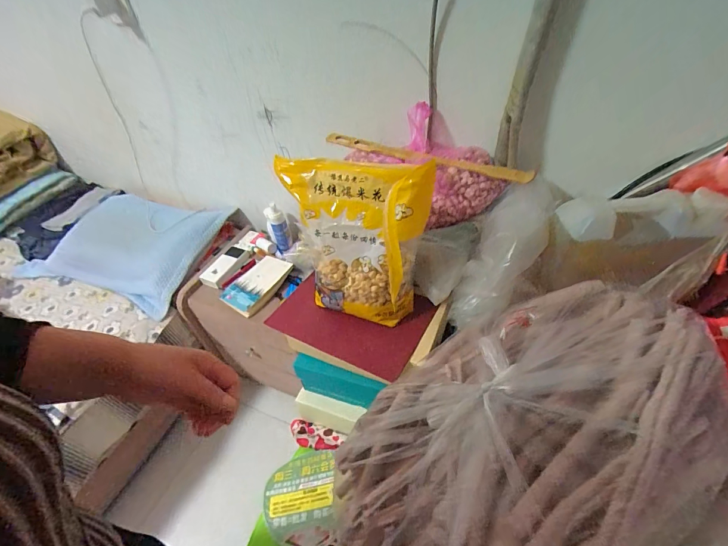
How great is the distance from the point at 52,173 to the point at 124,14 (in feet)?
3.356

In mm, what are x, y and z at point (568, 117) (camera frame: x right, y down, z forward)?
(387, -296, 685)

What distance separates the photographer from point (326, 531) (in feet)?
2.536

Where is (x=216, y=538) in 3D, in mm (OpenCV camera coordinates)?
(-411, 741, 1008)

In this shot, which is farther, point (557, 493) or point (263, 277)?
point (263, 277)

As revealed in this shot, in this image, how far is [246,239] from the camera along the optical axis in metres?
1.212

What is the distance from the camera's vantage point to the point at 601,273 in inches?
24.35

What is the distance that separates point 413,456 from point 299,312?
1.214 ft

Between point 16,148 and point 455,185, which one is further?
point 16,148

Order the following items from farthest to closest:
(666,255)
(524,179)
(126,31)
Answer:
(126,31) → (524,179) → (666,255)

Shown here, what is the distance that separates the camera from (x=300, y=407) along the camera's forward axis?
1.253 meters

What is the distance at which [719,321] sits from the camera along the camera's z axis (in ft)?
1.949

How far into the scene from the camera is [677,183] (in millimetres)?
624

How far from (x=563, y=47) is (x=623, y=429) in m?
0.593

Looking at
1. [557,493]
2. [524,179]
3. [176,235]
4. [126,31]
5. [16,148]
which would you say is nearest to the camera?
[557,493]

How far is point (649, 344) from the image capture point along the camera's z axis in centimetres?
46.5

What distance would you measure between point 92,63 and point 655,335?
1.507 m

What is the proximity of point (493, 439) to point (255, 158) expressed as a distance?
3.347 feet

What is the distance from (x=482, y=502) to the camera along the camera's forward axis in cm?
43.0

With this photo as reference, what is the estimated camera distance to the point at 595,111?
67.5 centimetres

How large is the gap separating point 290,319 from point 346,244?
0.226m

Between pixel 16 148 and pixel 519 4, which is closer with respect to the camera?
pixel 519 4

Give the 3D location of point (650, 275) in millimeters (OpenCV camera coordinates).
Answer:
(479, 3, 605)
